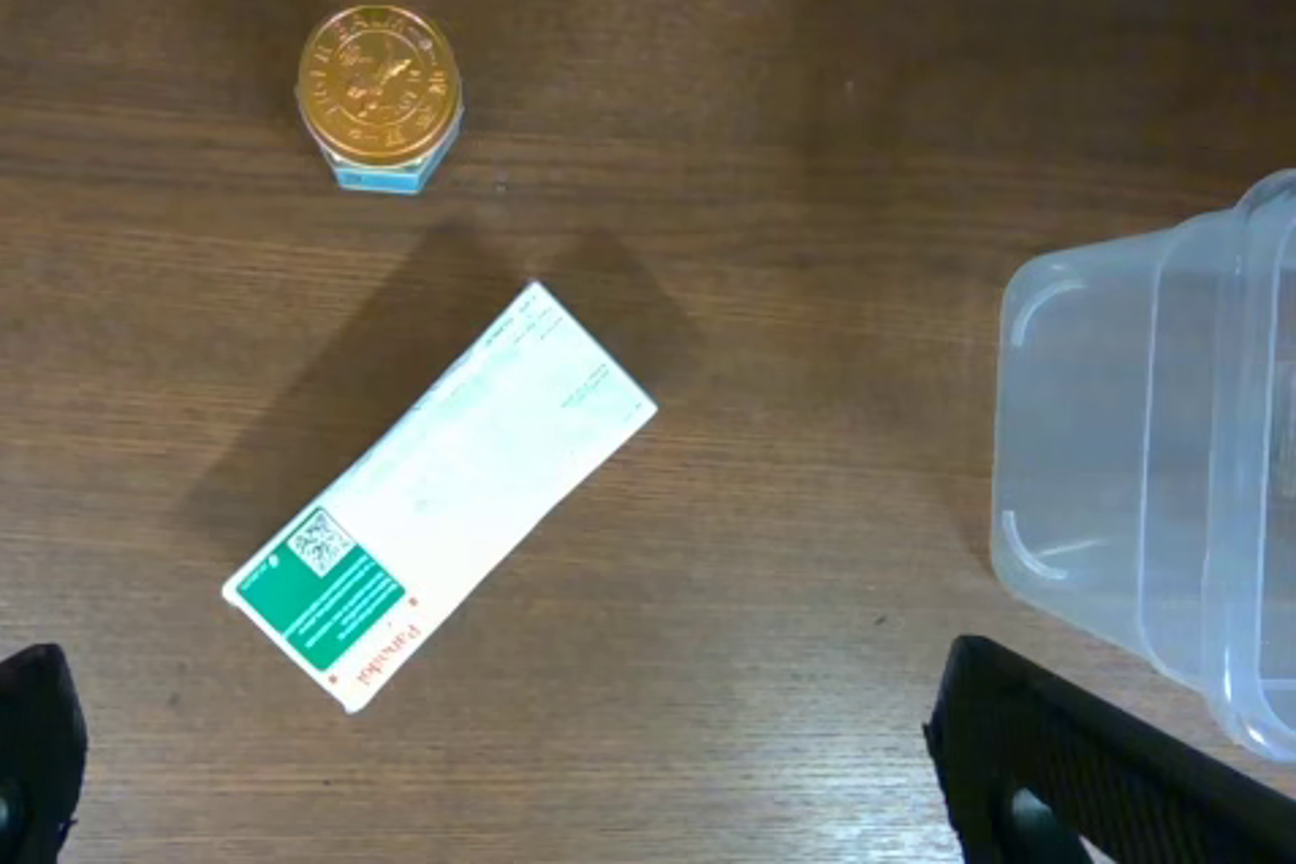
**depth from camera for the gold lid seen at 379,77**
Roughly 21.7 centimeters.

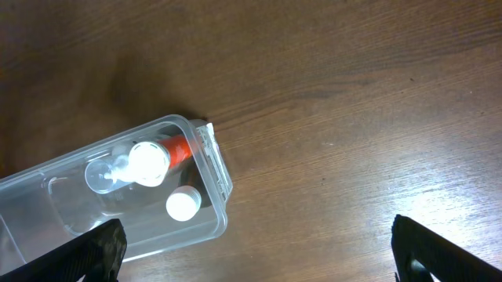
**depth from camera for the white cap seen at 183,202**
Roughly 24.1 centimeters.

